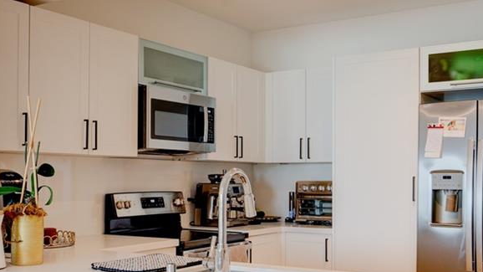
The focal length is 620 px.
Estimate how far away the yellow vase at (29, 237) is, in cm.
253.1
